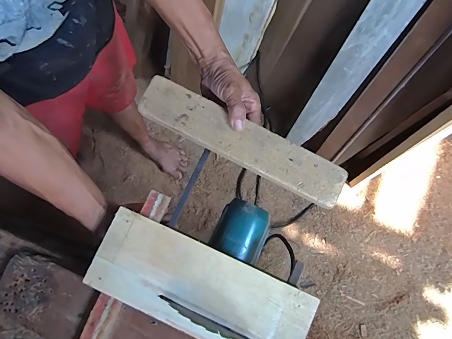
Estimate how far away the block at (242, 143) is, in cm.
46.2
